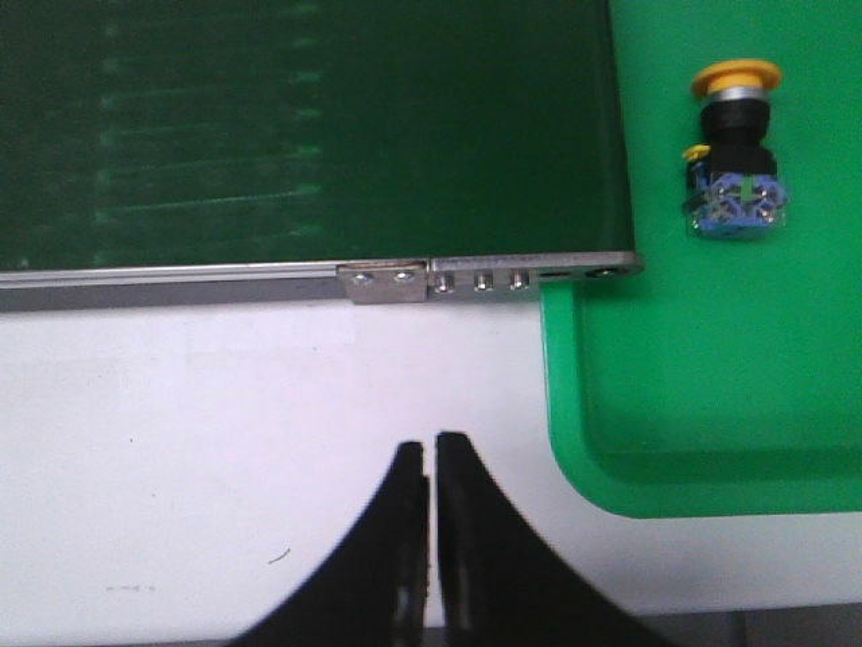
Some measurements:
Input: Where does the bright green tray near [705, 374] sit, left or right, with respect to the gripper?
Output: right
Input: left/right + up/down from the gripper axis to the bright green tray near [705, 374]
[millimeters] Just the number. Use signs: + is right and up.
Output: [124, -63]
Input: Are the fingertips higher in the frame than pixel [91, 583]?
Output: yes
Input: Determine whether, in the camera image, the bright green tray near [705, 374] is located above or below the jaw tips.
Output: above
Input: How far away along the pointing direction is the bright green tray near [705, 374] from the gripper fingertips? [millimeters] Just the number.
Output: 172
